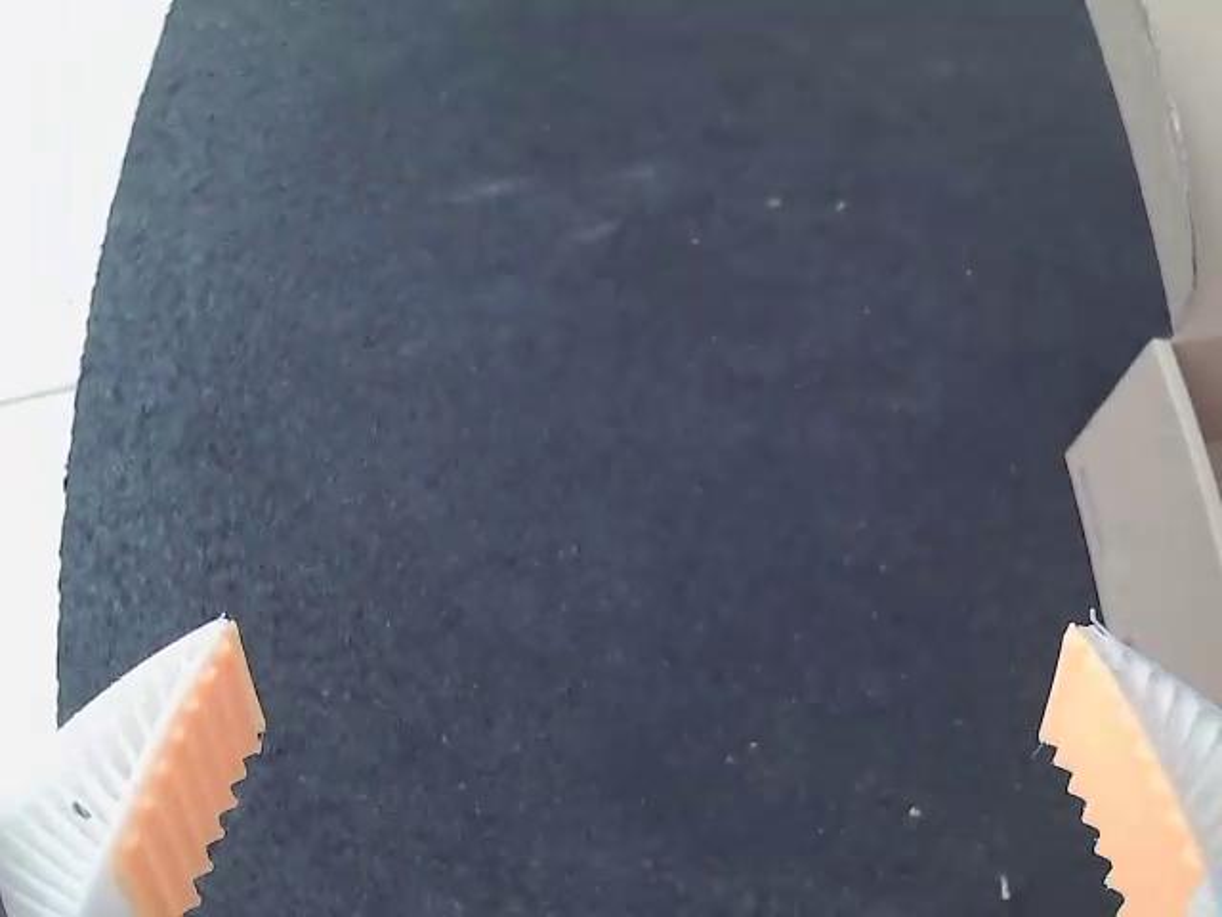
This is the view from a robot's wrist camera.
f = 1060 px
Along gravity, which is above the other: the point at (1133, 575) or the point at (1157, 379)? point at (1157, 379)
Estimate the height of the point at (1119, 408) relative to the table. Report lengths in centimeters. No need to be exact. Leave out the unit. 5
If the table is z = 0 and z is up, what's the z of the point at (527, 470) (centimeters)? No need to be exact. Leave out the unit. 0
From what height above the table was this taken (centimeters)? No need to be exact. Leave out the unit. 33
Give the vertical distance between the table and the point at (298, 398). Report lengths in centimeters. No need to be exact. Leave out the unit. 0
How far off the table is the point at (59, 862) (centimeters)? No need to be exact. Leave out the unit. 24
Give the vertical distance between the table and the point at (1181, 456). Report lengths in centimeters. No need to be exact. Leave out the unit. 8
